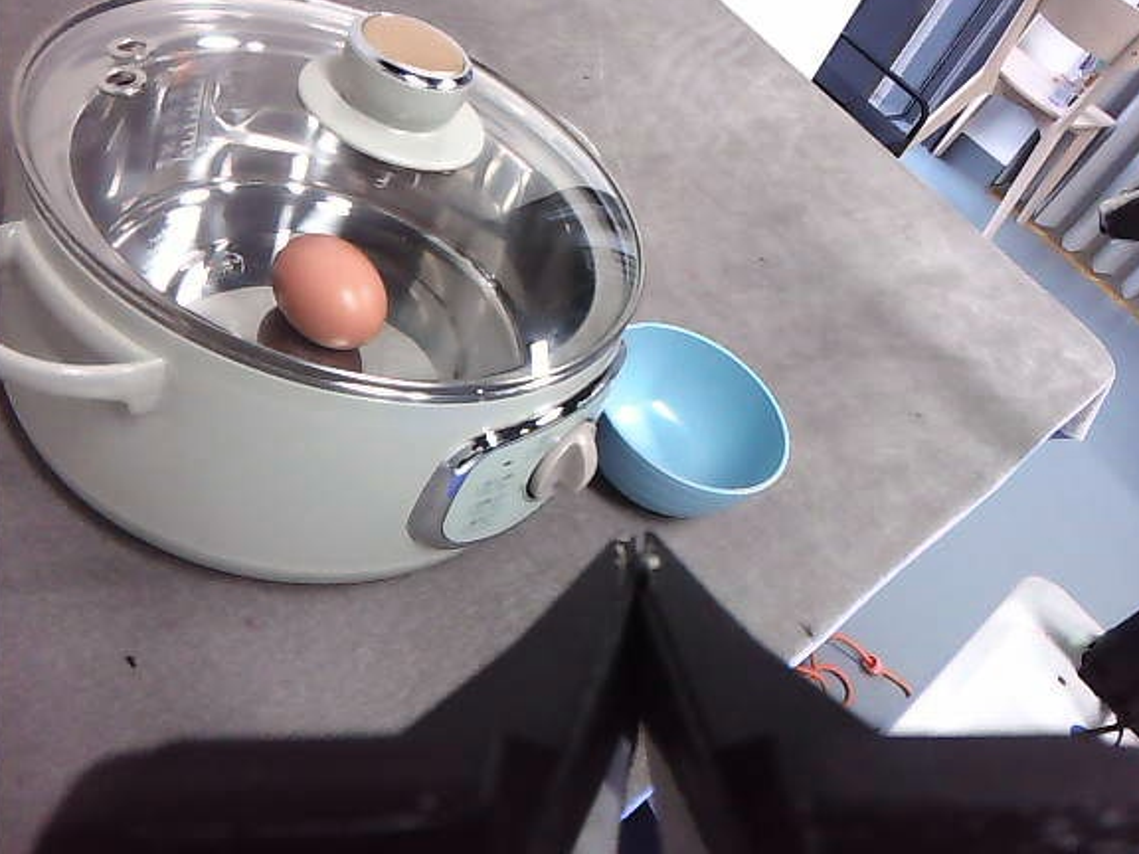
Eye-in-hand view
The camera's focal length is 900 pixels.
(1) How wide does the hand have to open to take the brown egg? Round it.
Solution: It's about 0.05 m across.
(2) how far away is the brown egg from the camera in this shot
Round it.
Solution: Approximately 0.38 m.
